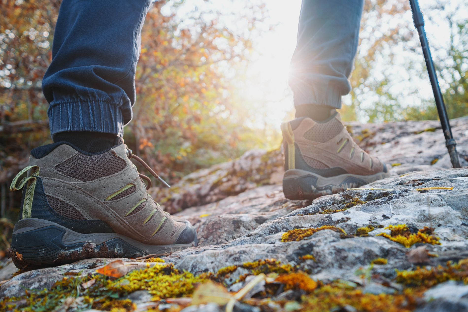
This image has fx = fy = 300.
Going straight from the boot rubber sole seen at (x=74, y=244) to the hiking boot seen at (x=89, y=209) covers 6 cm.
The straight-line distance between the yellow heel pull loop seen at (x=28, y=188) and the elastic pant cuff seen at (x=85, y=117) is 13 cm.
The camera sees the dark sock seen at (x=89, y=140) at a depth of 47 cm.
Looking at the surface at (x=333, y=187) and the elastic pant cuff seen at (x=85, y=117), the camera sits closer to the elastic pant cuff seen at (x=85, y=117).
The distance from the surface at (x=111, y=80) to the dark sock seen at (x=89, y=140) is 10 cm.
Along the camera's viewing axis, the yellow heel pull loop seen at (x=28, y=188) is 44 cm out.
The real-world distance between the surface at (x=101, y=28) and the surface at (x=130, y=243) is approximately 35 cm.
